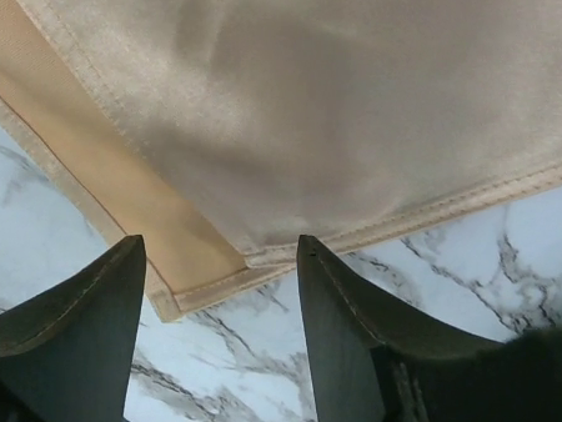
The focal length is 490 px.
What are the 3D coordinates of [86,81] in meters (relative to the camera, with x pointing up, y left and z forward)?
(0.039, 0.058, 0.141)

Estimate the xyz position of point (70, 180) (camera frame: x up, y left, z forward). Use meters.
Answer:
(0.011, 0.073, 0.164)

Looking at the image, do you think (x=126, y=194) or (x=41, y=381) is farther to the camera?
(x=126, y=194)

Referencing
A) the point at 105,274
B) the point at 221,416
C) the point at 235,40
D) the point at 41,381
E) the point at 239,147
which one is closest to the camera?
the point at 41,381

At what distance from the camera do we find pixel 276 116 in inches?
5.62

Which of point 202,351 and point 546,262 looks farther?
point 202,351

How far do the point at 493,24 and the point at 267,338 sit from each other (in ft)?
0.466

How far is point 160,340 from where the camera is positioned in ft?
0.706

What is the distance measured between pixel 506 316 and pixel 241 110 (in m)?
0.121

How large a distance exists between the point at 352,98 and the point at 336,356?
0.239ft

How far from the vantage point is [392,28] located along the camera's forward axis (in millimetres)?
124

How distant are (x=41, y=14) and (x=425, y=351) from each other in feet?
0.422

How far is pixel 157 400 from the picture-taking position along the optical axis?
246 millimetres

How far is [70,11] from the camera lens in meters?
0.128

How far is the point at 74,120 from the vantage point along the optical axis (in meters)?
0.149

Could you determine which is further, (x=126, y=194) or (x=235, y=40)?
(x=126, y=194)

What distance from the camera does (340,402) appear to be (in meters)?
0.093

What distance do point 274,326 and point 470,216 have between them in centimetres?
8.8

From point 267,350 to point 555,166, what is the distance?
128 mm

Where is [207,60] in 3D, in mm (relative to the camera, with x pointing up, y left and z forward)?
(42, 20, 134)

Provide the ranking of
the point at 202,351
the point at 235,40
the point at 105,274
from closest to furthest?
the point at 105,274, the point at 235,40, the point at 202,351

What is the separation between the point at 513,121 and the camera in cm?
13.7

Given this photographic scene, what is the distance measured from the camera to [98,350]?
0.099m
